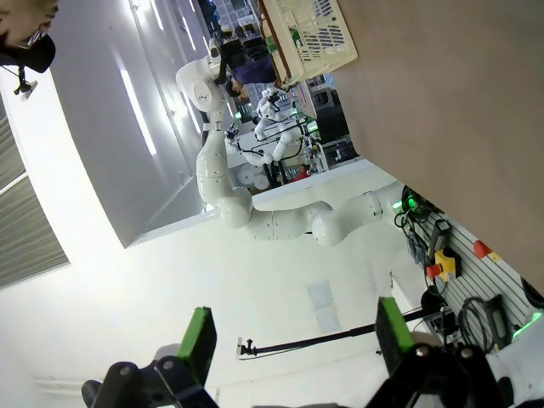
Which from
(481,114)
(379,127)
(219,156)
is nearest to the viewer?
(481,114)

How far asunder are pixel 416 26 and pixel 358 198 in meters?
0.730

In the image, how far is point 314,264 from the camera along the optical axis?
2263 millimetres

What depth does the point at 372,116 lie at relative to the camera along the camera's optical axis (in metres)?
0.818

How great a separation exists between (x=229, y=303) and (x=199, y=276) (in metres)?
0.324

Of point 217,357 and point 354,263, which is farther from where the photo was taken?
point 217,357

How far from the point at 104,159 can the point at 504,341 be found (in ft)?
8.861

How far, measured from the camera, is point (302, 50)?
72.1 centimetres

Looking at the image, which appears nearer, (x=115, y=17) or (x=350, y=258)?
(x=350, y=258)

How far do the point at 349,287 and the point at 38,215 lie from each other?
283.0cm

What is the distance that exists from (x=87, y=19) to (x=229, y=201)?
2.768m

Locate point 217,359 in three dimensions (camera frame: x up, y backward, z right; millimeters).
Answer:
(-1361, -2585, -546)

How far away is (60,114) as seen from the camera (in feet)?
5.969

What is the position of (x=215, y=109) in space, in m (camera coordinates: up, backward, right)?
(0.335, -0.949, -0.198)

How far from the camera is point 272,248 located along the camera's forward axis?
220.6 cm

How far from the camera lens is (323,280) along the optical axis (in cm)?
231.5

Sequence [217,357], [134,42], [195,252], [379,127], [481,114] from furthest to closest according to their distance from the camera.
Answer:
[134,42], [217,357], [195,252], [379,127], [481,114]

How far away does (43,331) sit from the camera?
99.14 inches

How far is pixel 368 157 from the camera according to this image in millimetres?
1018

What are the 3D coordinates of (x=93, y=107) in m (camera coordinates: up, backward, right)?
(0.899, -2.211, -1.570)

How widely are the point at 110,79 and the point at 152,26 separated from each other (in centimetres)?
192.6

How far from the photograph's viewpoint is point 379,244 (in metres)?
2.236

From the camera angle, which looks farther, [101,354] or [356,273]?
[101,354]
